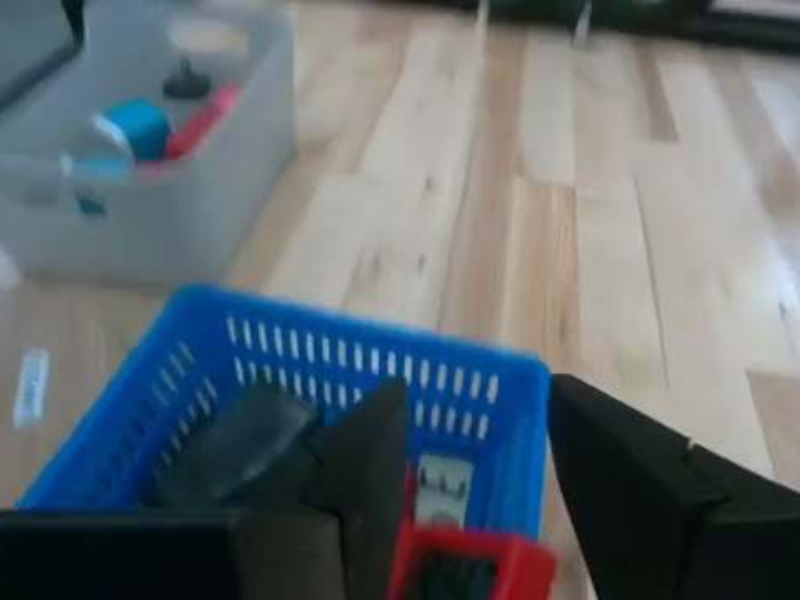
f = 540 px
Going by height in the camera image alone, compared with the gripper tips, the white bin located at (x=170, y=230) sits higher.
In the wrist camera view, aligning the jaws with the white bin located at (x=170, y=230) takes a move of 5 inches to the left and 0 inches up.
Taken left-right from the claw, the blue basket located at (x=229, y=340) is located 4 inches to the left.
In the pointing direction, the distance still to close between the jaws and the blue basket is 4 inches.
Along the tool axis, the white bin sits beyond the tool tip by 6 inches.
